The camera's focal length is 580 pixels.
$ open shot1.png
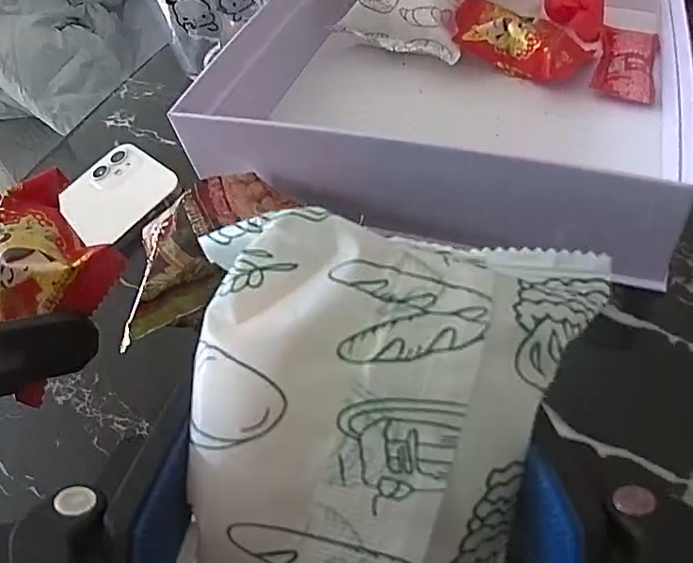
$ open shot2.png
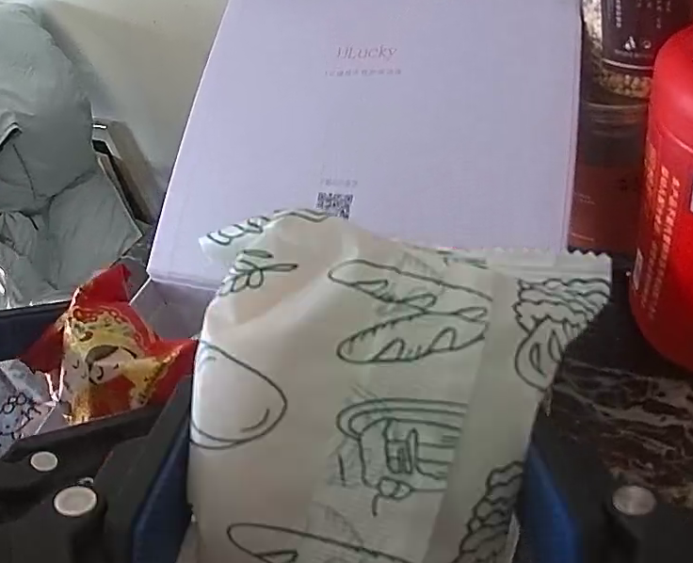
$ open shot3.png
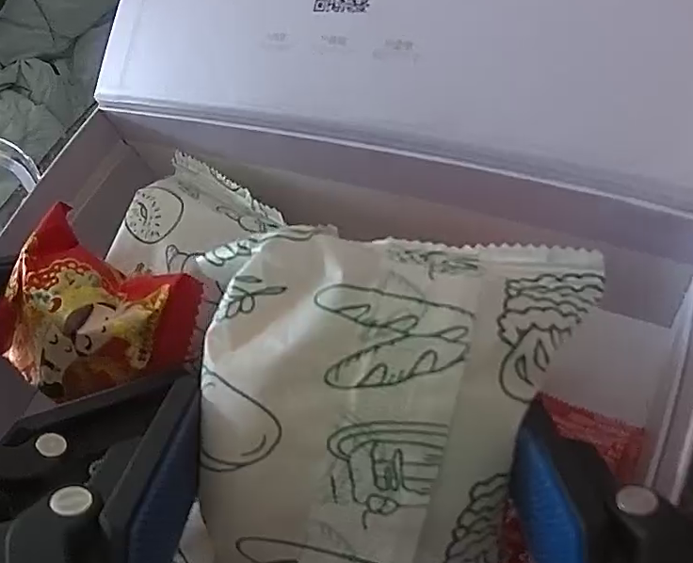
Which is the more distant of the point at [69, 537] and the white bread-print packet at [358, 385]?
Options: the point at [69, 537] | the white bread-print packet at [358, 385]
the white bread-print packet at [358, 385]
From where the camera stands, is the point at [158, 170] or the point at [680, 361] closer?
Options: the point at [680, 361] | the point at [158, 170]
the point at [680, 361]
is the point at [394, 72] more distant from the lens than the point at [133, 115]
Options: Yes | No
No
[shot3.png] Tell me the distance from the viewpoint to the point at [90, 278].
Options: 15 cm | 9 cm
15 cm
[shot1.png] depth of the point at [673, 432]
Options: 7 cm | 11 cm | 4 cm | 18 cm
18 cm
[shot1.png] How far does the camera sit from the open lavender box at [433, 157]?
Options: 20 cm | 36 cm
20 cm
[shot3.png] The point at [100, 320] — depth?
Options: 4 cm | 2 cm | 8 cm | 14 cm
14 cm
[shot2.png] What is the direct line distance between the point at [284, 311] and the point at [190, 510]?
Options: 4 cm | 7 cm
4 cm
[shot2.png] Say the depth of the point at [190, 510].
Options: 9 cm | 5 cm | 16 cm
9 cm
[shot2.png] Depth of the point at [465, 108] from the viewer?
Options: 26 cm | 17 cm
26 cm
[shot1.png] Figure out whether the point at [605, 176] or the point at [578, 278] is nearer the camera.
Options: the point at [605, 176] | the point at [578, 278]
the point at [578, 278]
